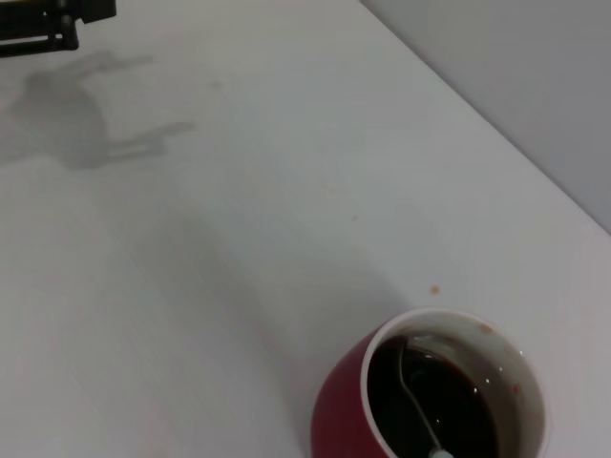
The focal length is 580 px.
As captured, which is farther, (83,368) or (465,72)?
(465,72)

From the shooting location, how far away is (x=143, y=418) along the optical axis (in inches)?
11.20

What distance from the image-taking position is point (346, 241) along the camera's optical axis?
1.209ft

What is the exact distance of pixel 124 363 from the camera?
29.8 centimetres

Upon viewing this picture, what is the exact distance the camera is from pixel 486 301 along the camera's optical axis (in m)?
0.365

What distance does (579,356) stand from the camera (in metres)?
0.357

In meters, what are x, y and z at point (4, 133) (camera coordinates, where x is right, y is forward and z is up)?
(-0.191, 0.362, 0.060)

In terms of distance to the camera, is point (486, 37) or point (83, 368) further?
point (486, 37)

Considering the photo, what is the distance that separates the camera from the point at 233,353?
31.2 centimetres

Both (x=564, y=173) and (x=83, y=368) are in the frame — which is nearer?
(x=83, y=368)

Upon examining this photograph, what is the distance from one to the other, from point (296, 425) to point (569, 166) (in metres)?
0.272

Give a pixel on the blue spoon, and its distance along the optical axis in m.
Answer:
(420, 409), 0.279 m

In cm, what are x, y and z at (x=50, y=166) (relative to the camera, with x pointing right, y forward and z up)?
(-15.9, 35.5, 3.9)

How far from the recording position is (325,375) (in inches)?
12.43

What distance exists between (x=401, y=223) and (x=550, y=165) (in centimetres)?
13.4

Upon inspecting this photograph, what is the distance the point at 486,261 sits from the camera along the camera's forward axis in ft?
1.256

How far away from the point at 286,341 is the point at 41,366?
0.124 m

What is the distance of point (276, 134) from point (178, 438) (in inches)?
8.45
